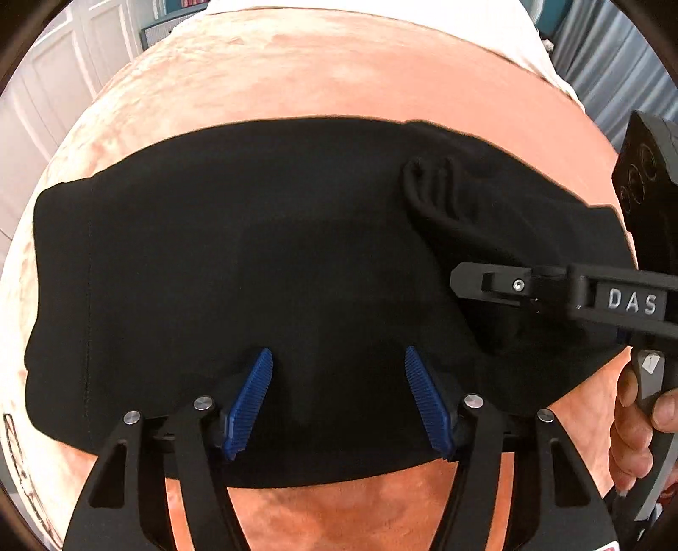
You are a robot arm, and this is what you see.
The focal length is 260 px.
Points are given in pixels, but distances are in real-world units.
<question>The spot at pixel <561, 343> is how far from the spot at pixel <301, 470>?</question>
<answer>8 inches</answer>
<question>The spot at pixel <356, 468> is how far from the spot at pixel <405, 66>?</question>
<answer>18 inches</answer>
<question>The spot at pixel <202, 285> is how far from the spot at pixel <261, 498>?</question>
<answer>5 inches</answer>
